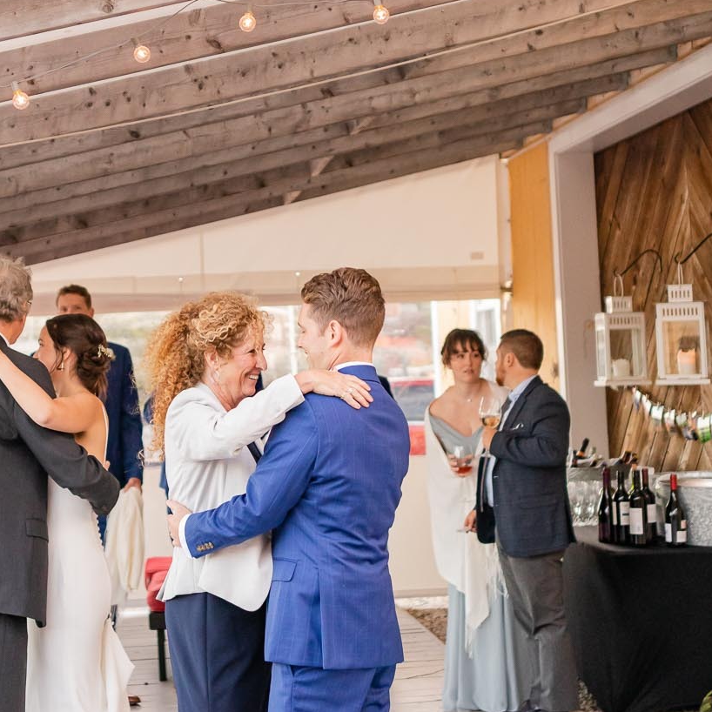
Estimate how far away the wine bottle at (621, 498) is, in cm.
674.6
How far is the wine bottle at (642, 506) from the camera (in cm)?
661.3
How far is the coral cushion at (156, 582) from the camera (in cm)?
790.6
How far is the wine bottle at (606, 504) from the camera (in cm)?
684.4
